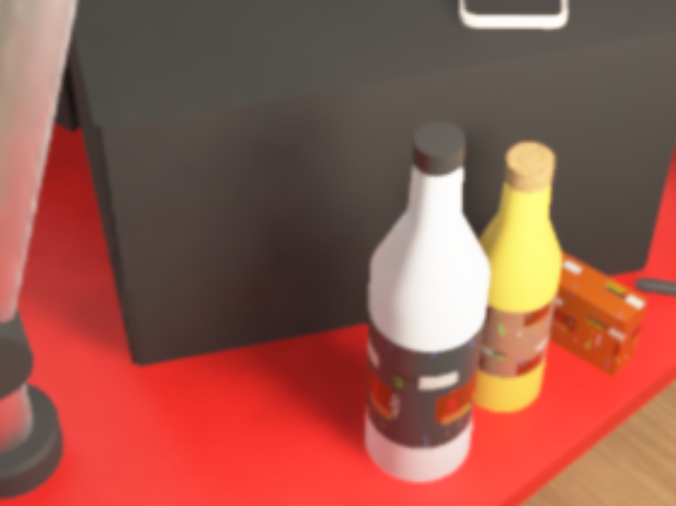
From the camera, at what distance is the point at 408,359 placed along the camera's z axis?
1.041 metres

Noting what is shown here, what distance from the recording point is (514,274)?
42.41 inches

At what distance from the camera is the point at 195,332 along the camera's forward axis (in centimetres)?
119.7

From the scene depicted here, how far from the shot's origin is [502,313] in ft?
3.618

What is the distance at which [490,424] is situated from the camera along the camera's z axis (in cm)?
117.6

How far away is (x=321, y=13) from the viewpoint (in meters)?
1.105

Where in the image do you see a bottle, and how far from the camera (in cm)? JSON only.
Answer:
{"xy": [425, 320], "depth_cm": 100.9}

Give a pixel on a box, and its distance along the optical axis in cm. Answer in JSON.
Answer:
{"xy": [594, 318], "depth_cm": 117.6}
